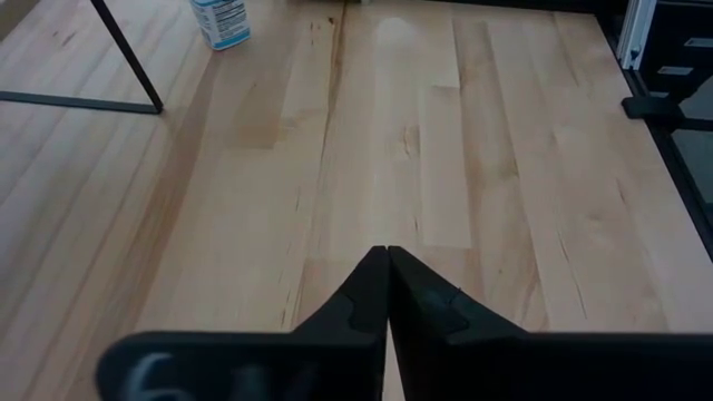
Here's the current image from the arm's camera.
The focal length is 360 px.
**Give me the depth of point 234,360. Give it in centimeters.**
Its depth is about 3.3 centimetres.

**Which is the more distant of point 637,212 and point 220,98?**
Point 220,98 is farther.

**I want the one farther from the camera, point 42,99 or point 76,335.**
Point 42,99 is the farther one.

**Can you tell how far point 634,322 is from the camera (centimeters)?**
Estimated at 26.7 centimetres.

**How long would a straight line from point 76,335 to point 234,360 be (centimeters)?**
roughly 29.0 centimetres

